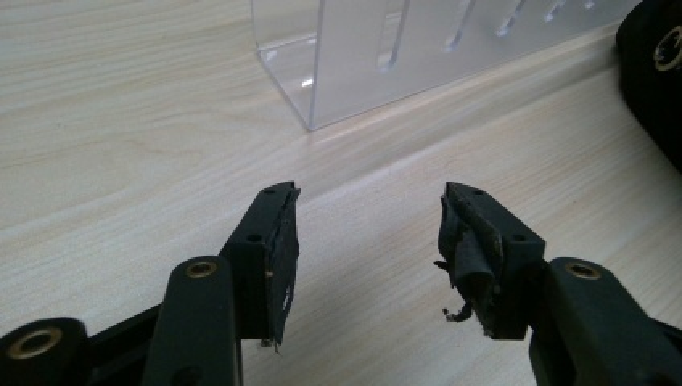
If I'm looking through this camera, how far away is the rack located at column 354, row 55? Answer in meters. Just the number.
0.145
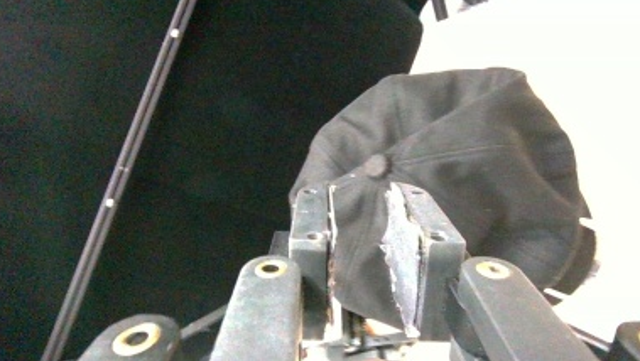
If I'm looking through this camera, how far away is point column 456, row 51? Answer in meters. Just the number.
0.597
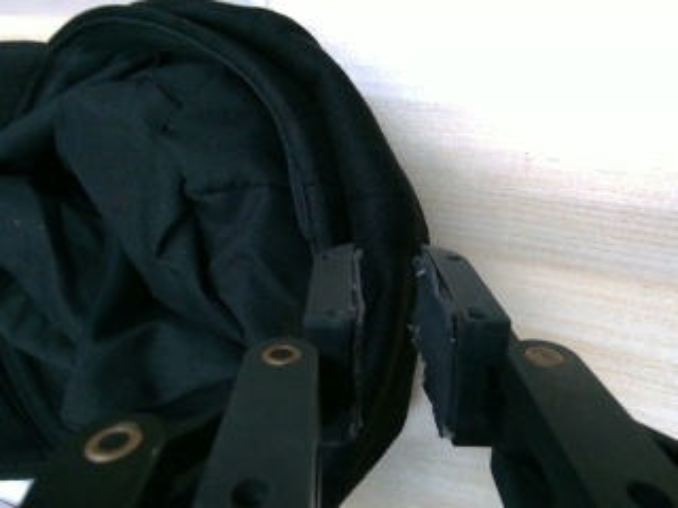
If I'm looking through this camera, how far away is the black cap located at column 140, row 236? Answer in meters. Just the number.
0.169
